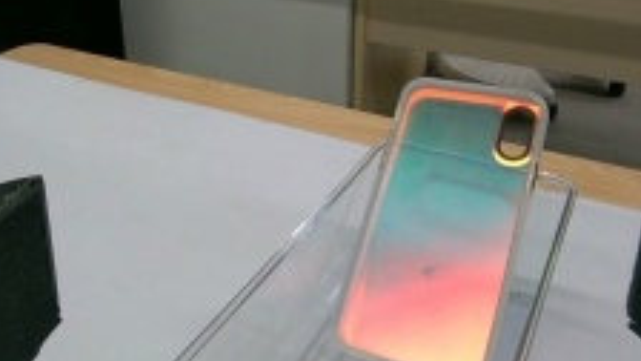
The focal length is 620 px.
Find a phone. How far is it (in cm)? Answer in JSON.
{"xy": [427, 290], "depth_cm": 28.7}
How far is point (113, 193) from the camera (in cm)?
42.6
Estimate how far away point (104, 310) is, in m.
0.32
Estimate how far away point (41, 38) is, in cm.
164.2
